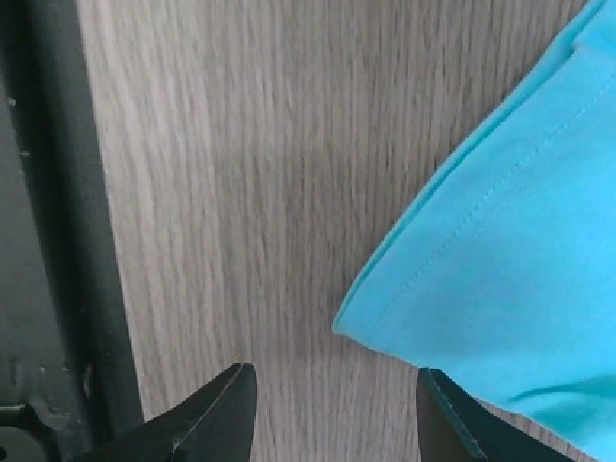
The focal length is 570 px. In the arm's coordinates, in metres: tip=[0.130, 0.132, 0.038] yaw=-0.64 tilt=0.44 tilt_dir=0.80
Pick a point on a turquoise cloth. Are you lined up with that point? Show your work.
Turquoise cloth: at (597, 263)
Spot straight below the gripper: (329, 332)
Gap right in the picture: about 0.077 m
Gap up in the picture: about 0.024 m
Picture right, in the arm's axes = (cos(yaw), sin(yaw)) = (cos(-0.64), sin(-0.64)) = (0.802, -0.597)
Picture up, in the arm's axes = (-sin(yaw), cos(yaw)) = (0.597, 0.802)
Move = gap right * picture right + gap up * picture up = 0.077 * (0.802, -0.597) + 0.024 * (0.597, 0.802) = (0.076, -0.027) m
Goal = tip + move = (0.130, 0.132) + (0.076, -0.027) = (0.206, 0.105) m
Length of the move = sqrt(0.076^2 + (-0.027)^2) = 0.081 m
Lined up (within 0.02 m)? 0.081 >= 0.02, so no
